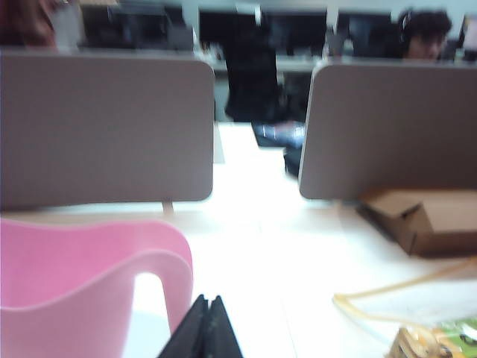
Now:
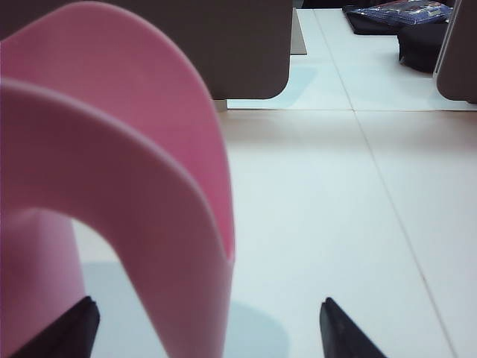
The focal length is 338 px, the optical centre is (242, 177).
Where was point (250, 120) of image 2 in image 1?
[187, 216]
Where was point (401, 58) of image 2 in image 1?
[286, 168]
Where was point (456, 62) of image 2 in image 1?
[307, 181]
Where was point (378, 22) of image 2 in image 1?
[275, 137]
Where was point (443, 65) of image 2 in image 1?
[300, 182]
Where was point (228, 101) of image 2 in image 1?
[173, 203]
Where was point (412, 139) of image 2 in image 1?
[285, 227]
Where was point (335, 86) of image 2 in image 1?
[243, 189]
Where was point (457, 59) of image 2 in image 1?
[307, 180]
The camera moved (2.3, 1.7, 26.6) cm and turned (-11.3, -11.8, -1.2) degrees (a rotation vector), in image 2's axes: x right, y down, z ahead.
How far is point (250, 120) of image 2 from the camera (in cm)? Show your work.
Match in image 1: (187, 216)
Lens distortion: small
Corrected for the turn = (187, 216) rotated by (11.3, 11.8, 1.2) degrees = (257, 148)
Parallax in y = 148 - 120 = 28 px
Pixels from centre = 148 - 177 = -29 px
Depth = (focal length · move down - pixels from centre · move ahead) / parallax = (338 · 1.7 - (-29) · 26.6) / 28 = (574.6 - (-771.4)) / 28 = 1346 / 28 = 48.1 cm
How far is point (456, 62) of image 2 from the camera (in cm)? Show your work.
Match in image 1: (307, 181)
Lens distortion: small
Corrected for the turn = (307, 181) rotated by (11.3, 11.8, 1.2) degrees = (386, 114)
Parallax in x = 386 - 456 = -70 px
Pixels from centre = 386 - 242 = 144 px
Depth = (focal length · move right - pixels from centre · move ahead) / parallax = (338 · 2.3 - 144 · 26.6) / (-70) = (777.4 - 3830.4) / (-70) = -3053 / (-70) = 43.6 cm
